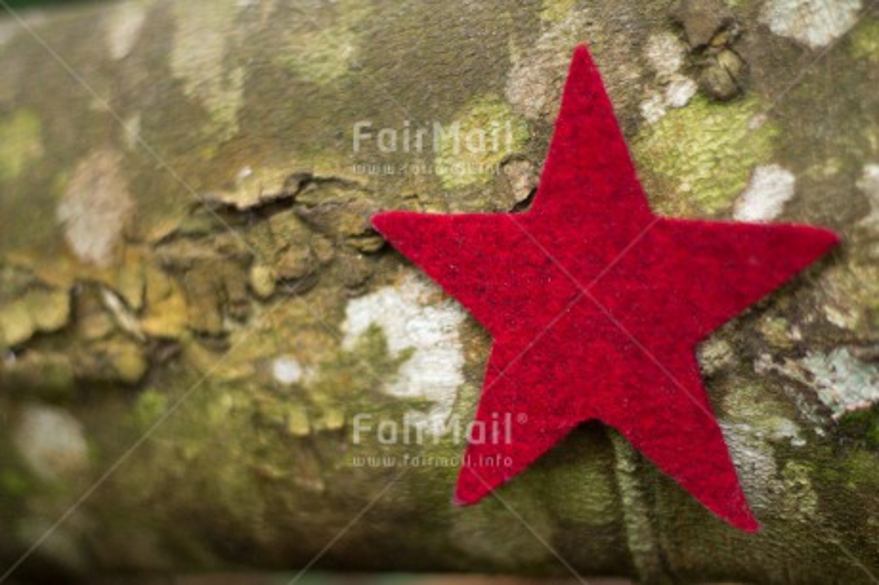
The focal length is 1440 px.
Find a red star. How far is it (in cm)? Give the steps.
Position in the image: (599, 306)
Endpoints: (576, 50), (744, 528)
Size in the image = sqrt((744 - 576)^2 + (528 - 50)^2) = 507 px
Physical size ≈ 6.0 cm
Depth = focal length * physical size / size in the image = 1440 * 6.0 / 507 = 17.0 cm
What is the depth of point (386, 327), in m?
0.178
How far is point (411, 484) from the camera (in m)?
0.182
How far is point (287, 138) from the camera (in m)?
0.183
